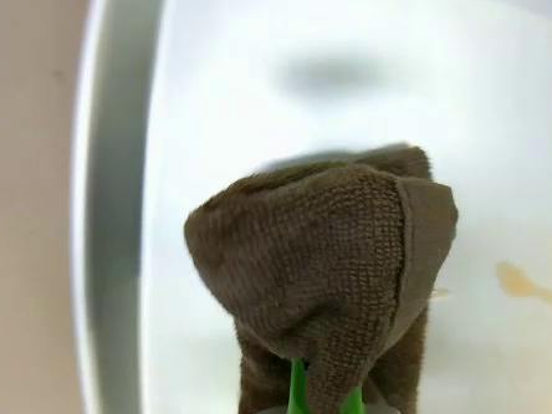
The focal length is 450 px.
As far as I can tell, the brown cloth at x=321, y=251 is 4.3 inches from the camera.
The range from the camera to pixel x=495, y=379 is 6.7 inches.
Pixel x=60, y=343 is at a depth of 7.1 inches.
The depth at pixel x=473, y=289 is 6.4 inches.
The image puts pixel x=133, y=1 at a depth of 5.3 inches.
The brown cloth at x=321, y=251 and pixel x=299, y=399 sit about 1.6 inches from each other.
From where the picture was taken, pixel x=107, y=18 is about 5.0 inches away.
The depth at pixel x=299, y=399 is 4.4 inches.
